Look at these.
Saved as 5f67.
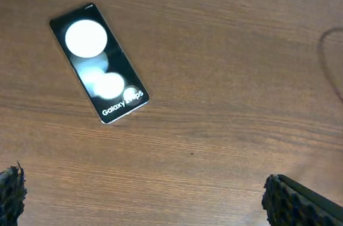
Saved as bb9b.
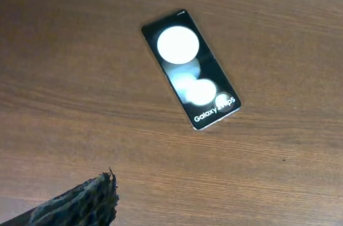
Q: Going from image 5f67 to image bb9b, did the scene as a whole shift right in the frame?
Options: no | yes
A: yes
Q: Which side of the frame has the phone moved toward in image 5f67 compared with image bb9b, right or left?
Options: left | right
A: left
